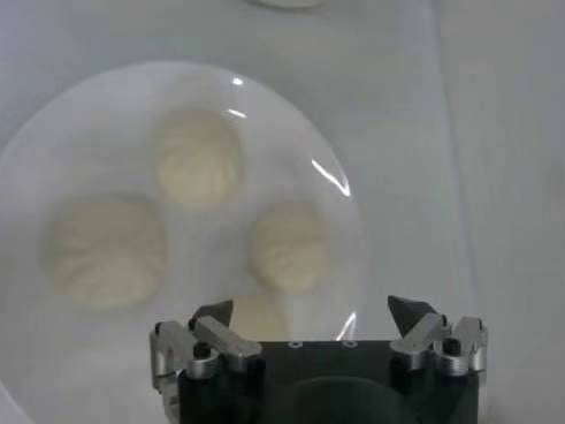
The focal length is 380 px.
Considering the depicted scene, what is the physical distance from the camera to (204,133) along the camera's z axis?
0.33m

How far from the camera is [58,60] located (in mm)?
292

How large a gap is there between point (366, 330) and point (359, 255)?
0.260ft

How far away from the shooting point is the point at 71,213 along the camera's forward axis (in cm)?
26.8

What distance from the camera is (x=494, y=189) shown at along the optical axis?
19.55 inches

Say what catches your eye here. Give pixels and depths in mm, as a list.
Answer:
- baozi (290, 244): 361 mm

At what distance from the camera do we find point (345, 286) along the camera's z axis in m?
0.38

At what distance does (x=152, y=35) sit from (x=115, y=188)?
14.2 cm

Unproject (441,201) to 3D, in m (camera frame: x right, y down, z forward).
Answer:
(0.211, -0.015, 0.496)

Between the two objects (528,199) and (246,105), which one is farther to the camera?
(528,199)

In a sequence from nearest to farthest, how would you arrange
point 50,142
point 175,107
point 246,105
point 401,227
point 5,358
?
point 5,358 < point 50,142 < point 175,107 < point 246,105 < point 401,227

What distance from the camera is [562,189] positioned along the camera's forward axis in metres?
0.43

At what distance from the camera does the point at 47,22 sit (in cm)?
29.3

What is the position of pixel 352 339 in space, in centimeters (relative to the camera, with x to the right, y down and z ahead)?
(7.0, 12.7, 37.5)

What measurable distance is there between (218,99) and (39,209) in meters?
0.16

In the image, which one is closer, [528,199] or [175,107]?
[175,107]

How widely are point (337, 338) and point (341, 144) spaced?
0.21m

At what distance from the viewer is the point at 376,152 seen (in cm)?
44.8
